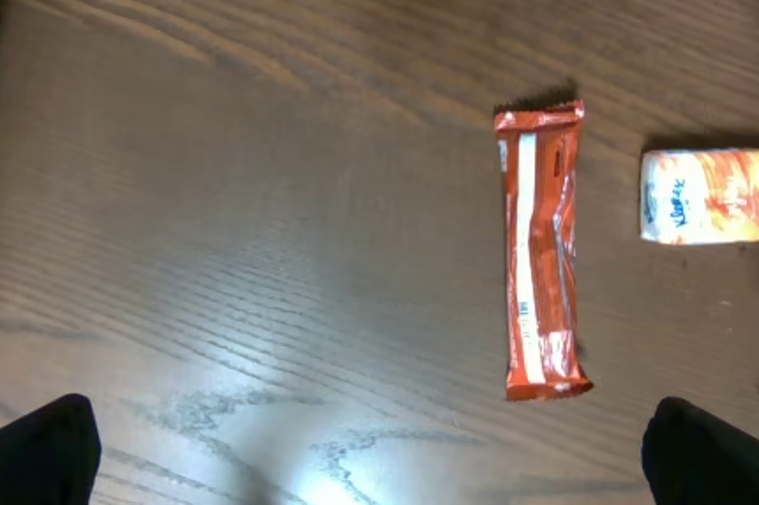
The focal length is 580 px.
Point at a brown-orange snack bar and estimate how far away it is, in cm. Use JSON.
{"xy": [539, 135], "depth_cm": 34.3}
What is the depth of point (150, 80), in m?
0.345
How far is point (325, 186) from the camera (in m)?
0.353
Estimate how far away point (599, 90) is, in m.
0.353
